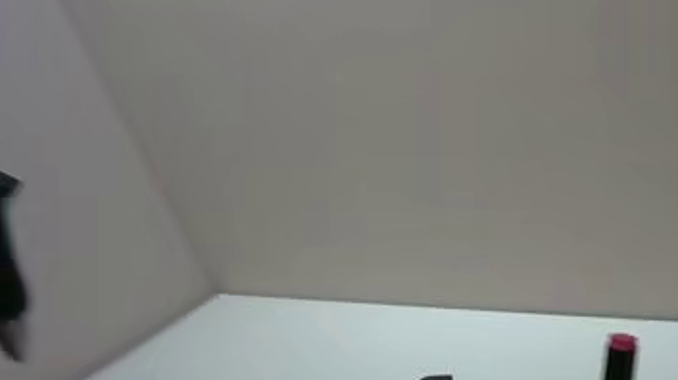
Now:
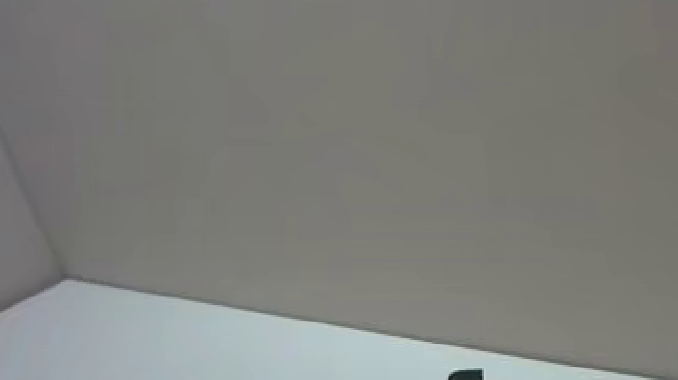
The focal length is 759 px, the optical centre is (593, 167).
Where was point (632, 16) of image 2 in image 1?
[563, 23]
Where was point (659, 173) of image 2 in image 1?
[601, 142]
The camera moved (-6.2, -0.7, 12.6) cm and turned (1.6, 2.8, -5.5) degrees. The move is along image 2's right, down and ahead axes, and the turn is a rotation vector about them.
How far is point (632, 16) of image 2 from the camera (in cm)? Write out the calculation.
Same point in image 1: (563, 23)
Lens distortion: small
Without the rotation = (563, 23) rotated by (-1.6, -2.8, 5.5) degrees = (539, 40)
Shift in x = 539 - 632 = -93 px
Pixels from centre = 539 - 593 = -54 px
Depth = (focal length * move right - pixels from centre * move ahead) / shift = (759 * (-6.2) - (-54) * 12.6) / (-93) = (-4705.8 - (-680.4)) / (-93) = -4025.4 / (-93) = 43.3 cm
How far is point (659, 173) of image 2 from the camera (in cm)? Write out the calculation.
Same point in image 1: (601, 142)
Lens distortion: small
Without the rotation = (601, 142) rotated by (-1.6, -2.8, 5.5) degrees = (565, 162)
Shift in x = 565 - 659 = -94 px
Pixels from centre = 565 - 593 = -28 px
Depth = (focal length * move right - pixels from centre * move ahead) / shift = (759 * (-6.2) - (-28) * 12.6) / (-94) = (-4705.8 - (-352.8)) / (-94) = -4353 / (-94) = 46.3 cm
